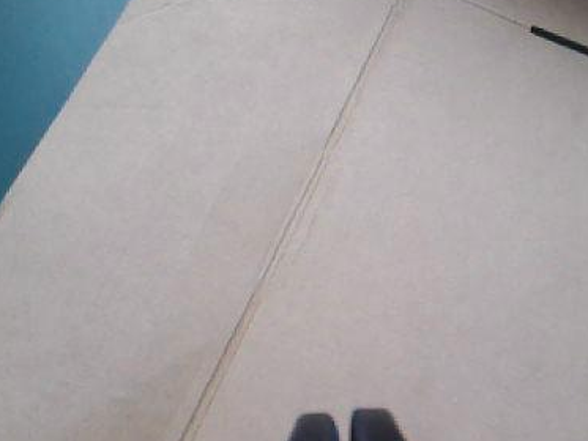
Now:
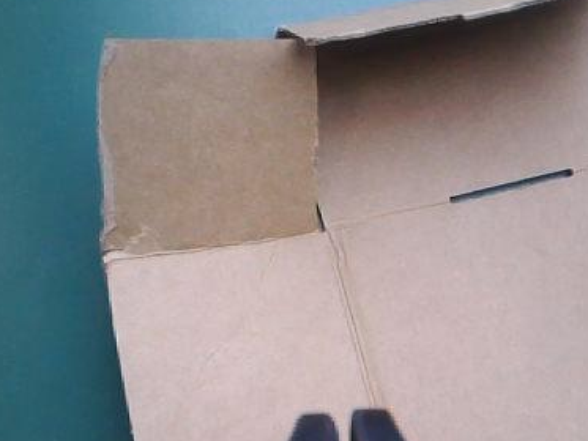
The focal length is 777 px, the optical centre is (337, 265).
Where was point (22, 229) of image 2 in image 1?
out of view
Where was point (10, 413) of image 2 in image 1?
out of view
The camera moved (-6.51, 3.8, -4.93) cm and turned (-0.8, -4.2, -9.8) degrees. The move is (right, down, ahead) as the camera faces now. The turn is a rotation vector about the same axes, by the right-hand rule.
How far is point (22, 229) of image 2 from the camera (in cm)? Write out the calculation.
Match in image 1: out of view, so can't triangulate
Estimated depth ≈ 34.8 cm
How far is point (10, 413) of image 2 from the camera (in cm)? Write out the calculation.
Match in image 1: out of view, so can't triangulate
Estimated depth ≈ 32.5 cm
